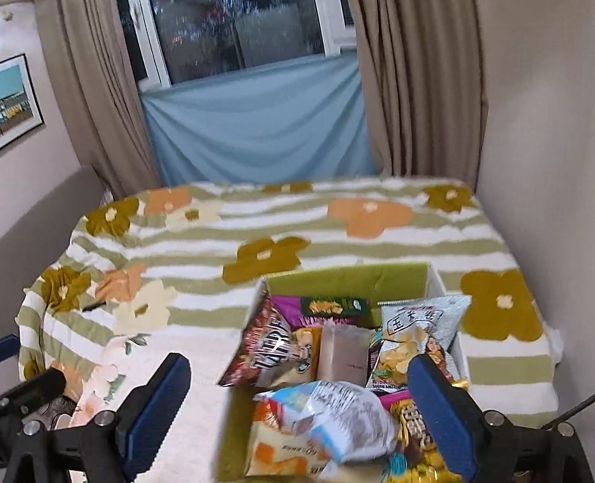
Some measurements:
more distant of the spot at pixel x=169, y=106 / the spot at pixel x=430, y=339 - the spot at pixel x=169, y=106
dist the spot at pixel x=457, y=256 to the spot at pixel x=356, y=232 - 36.4 cm
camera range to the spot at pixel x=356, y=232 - 101.4 cm
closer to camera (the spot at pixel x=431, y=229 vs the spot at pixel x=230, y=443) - the spot at pixel x=230, y=443
